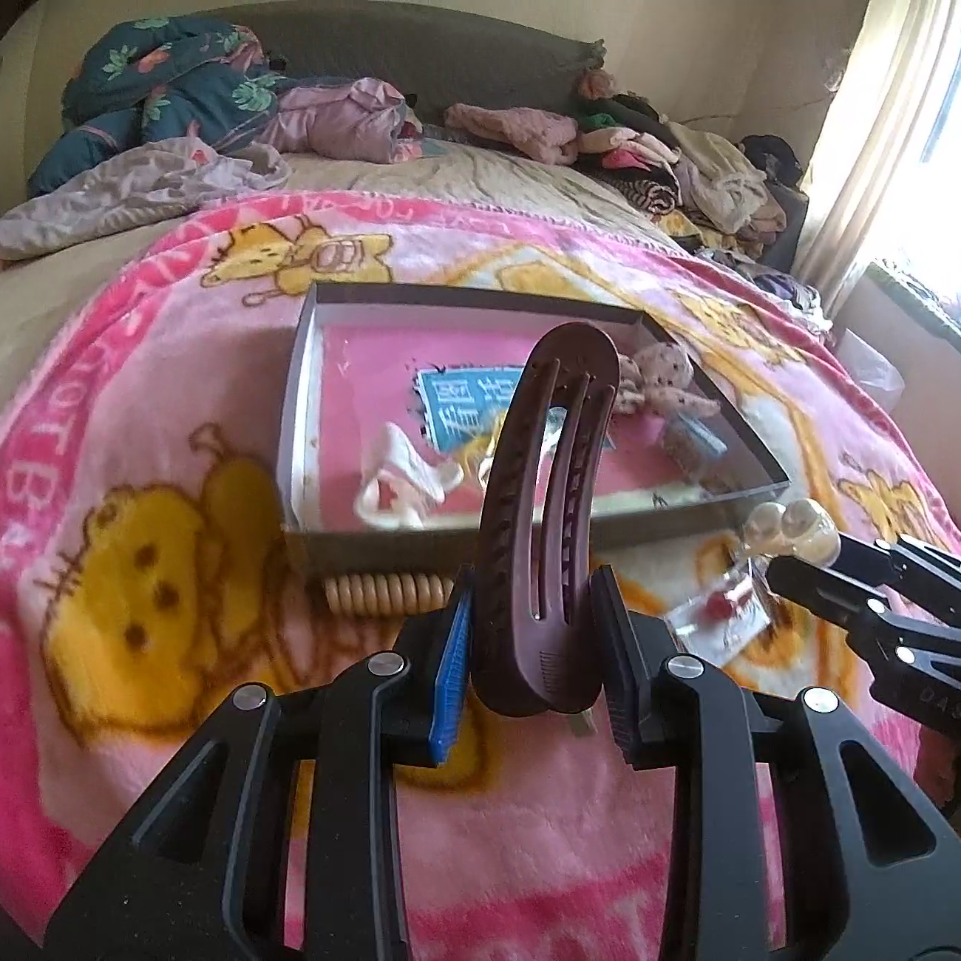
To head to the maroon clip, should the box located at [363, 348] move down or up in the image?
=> down
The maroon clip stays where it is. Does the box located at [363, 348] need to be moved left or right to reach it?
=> right
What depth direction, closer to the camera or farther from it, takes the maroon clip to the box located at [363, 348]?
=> farther
